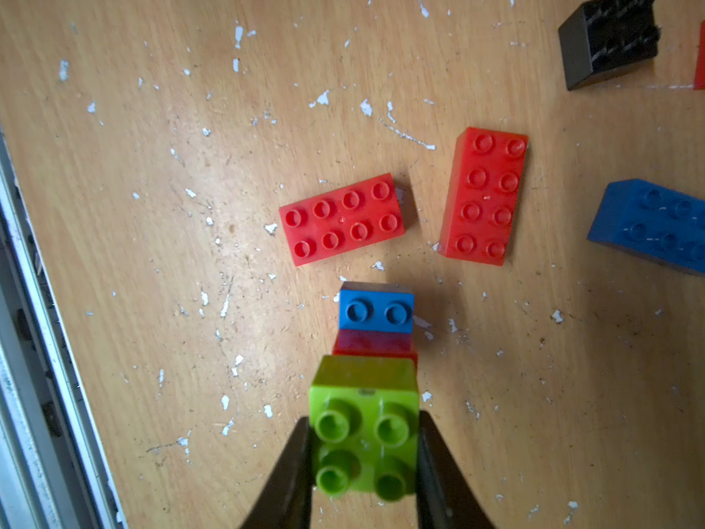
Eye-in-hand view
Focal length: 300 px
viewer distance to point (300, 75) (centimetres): 17
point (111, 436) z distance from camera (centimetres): 21
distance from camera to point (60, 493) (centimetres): 22
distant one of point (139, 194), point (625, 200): point (139, 194)
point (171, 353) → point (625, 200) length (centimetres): 28
